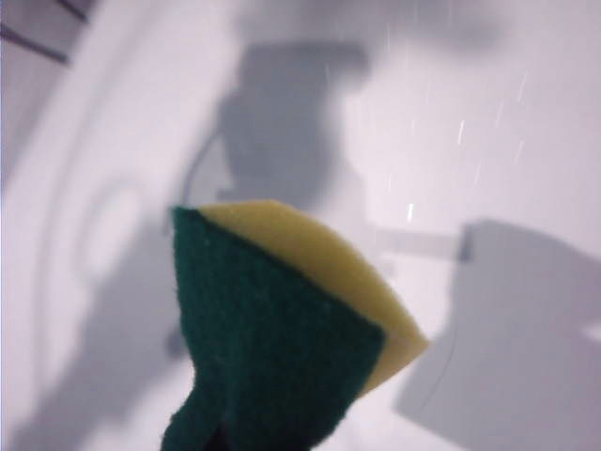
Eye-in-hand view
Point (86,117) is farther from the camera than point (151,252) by 5 centimeters.
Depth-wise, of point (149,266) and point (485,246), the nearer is point (485,246).
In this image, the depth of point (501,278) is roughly 23 centimeters.
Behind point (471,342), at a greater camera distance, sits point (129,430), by 6 centimeters.
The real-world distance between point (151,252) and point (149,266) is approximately 1 centimeter.
